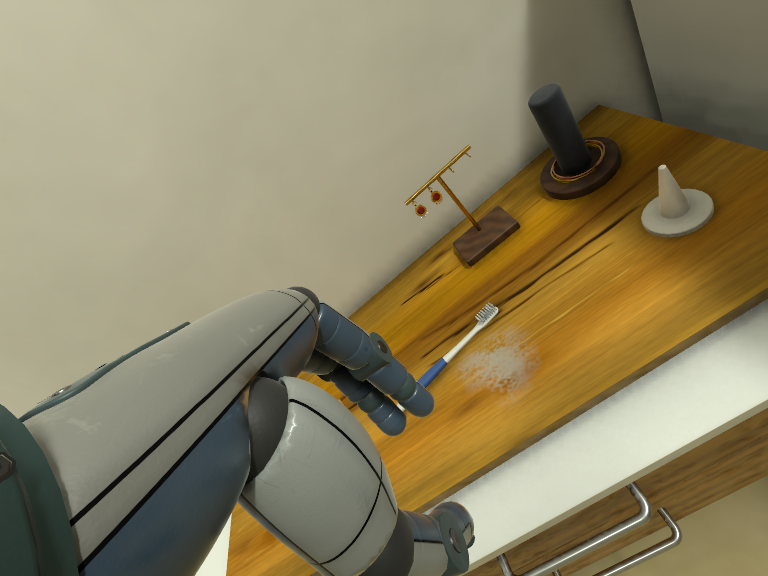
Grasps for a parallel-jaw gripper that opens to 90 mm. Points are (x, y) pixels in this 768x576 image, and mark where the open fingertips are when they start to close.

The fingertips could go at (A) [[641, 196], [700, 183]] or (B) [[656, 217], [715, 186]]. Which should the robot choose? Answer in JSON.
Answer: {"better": "A", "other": "misses"}

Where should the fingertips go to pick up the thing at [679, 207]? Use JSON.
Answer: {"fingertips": [[648, 196], [692, 182]]}

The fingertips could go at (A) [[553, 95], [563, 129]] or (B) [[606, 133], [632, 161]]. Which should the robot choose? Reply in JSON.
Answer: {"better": "A", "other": "slips"}

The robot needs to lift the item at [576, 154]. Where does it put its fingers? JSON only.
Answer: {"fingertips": [[530, 129], [578, 100]]}

